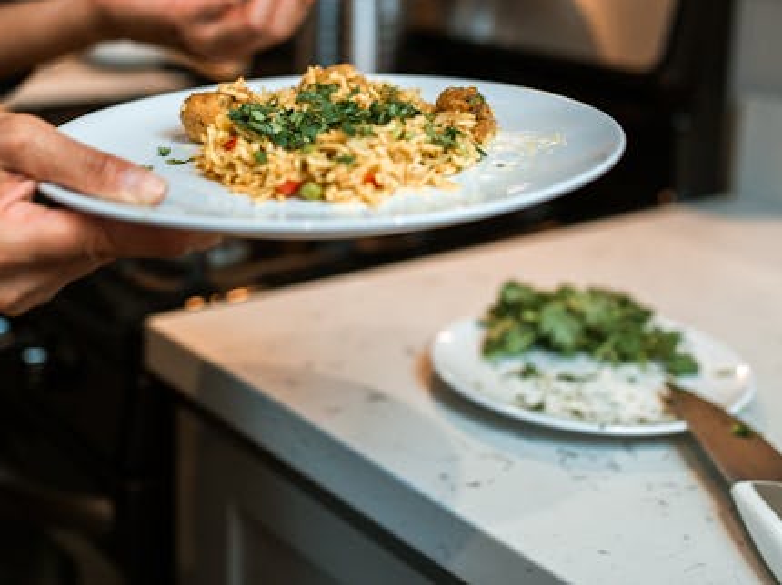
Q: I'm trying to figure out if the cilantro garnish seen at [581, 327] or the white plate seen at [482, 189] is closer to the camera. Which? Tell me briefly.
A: The white plate.
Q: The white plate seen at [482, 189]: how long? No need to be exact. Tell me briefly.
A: Somewhere around 27 cm.
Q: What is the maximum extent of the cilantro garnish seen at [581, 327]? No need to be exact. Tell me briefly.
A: Probably 13 cm.
